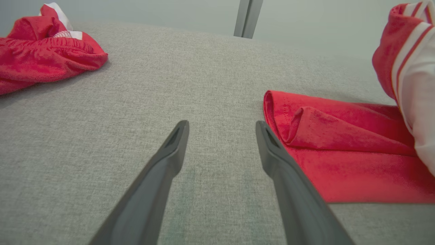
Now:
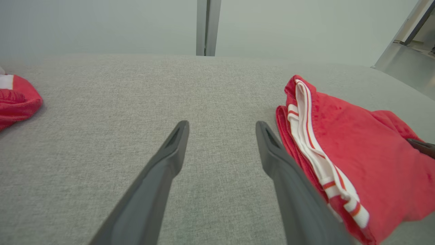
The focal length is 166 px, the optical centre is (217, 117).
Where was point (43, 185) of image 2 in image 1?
[113, 125]
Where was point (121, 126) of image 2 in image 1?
[177, 87]
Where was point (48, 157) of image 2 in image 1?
[116, 103]
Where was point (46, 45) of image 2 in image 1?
[96, 14]
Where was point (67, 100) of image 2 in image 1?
[128, 59]
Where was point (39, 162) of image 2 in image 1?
[109, 106]
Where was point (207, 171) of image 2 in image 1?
[254, 137]
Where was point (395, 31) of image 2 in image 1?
out of view
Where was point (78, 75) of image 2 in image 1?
[135, 40]
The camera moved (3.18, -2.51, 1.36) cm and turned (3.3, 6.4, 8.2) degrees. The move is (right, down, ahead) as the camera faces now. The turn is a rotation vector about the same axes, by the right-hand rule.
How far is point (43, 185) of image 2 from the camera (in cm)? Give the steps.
Same point in image 1: (113, 125)
Lens distortion: too large to triangulate
Estimated depth ≈ 12.8 cm
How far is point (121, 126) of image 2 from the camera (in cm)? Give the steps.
Same point in image 1: (177, 87)
Lens distortion: small
Without the rotation = (177, 87) rotated by (-3.3, -6.4, -8.2) degrees = (154, 103)
Parallax in x = 154 - 121 = 33 px
Pixels from centre = 154 - 217 = -63 px
Depth = (focal length * move right - pixels from centre * move ahead) / parallax = (166 * 3.18 - (-63) * 1.36) / 33 = (527.88 - (-85.68)) / 33 = 613.56 / 33 = 18.6 cm
